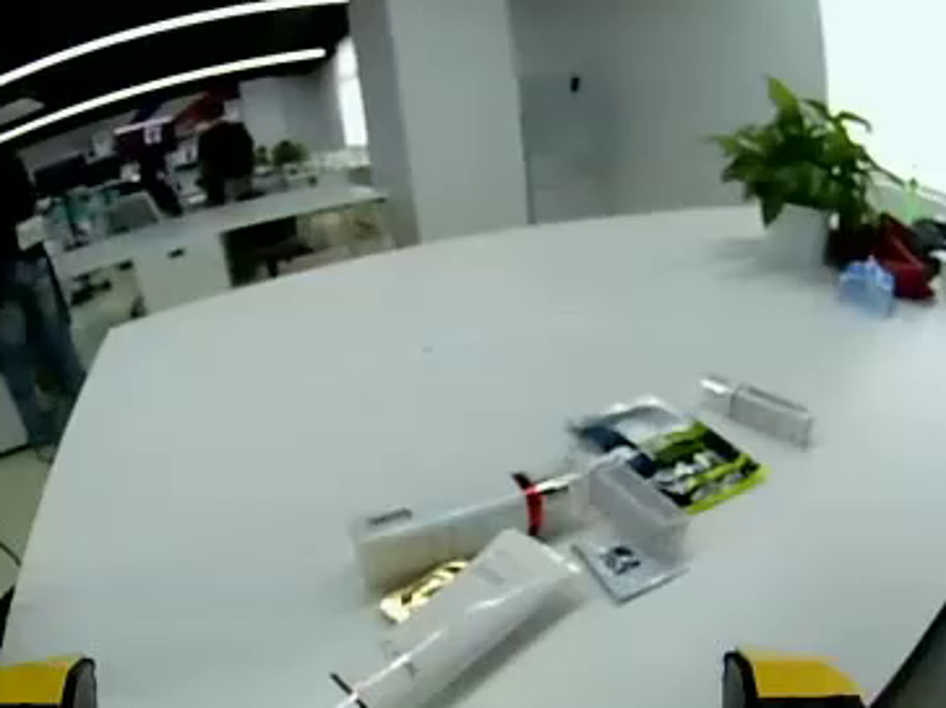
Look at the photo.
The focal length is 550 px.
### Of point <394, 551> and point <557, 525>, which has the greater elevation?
point <394, 551>

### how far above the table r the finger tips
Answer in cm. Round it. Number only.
16

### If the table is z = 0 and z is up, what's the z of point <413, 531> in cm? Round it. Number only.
3

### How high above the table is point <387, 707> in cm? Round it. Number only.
2

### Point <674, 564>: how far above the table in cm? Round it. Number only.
0

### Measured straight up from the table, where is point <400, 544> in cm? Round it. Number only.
3

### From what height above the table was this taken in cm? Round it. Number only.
27

